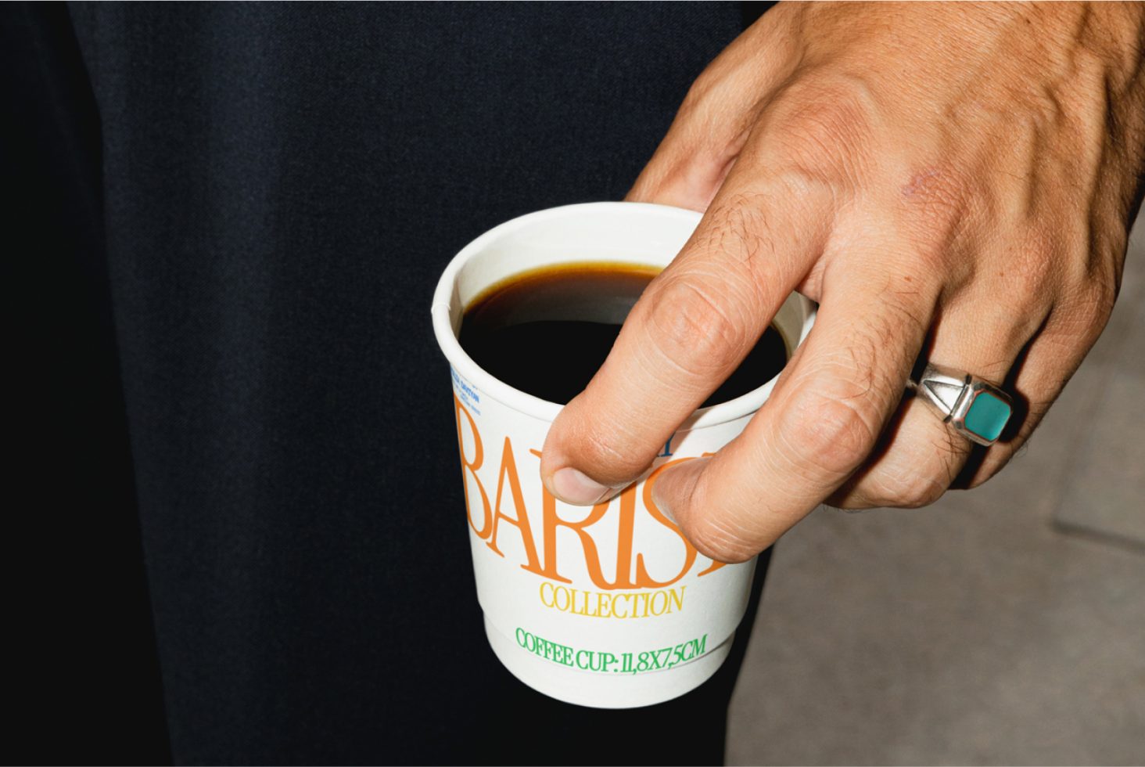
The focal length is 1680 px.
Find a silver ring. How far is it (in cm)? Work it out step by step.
Pixel: (965, 401)
Edges: (920, 375), (1004, 426)
Apparent span = √((1004 - 920)² + (426 - 375)²) = 98 px
Actual span ≈ 2.0 cm
Depth = focal length · actual span / apparent span = 1680 · 2.0 / 98 = 34.3 cm
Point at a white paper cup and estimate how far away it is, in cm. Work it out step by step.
Pixel: (617, 550)
Edges: (545, 210), (617, 705)
Apparent span = √((617 - 545)² + (705 - 210)²) = 500 px
Actual span ≈ 10.6 cm
Depth = focal length · actual span / apparent span = 1680 · 10.6 / 500 = 35.6 cm
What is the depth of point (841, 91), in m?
0.334
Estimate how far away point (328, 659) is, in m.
0.475
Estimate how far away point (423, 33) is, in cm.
39.0
